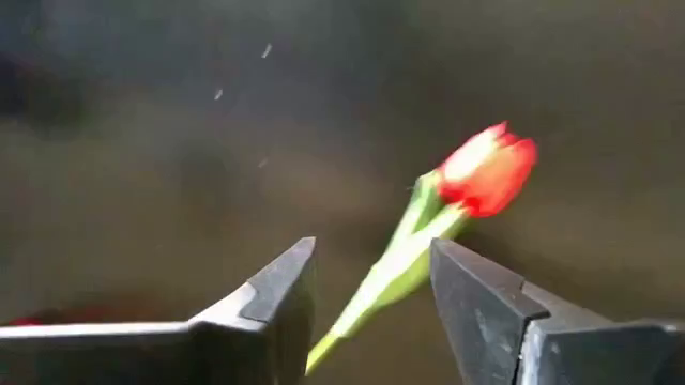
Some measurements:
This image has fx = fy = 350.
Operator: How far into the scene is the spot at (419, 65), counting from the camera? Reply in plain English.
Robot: The spot at (419, 65) is at a depth of 8.7 in.
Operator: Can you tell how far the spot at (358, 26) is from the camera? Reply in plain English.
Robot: From where the picture was taken, the spot at (358, 26) is about 9.1 in away.
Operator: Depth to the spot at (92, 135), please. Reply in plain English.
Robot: From where the picture was taken, the spot at (92, 135) is about 10.5 in away.
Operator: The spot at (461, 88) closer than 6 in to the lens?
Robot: No.
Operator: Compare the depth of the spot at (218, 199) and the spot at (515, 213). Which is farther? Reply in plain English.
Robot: When the spot at (218, 199) and the spot at (515, 213) are compared by camera distance, the farther is the spot at (218, 199).
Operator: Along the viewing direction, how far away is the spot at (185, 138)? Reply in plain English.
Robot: The estimated depth of the spot at (185, 138) from the camera is 9.9 in.
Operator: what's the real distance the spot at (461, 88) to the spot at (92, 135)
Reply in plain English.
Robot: The vector from the spot at (461, 88) to the spot at (92, 135) has a length of 10.8 in.
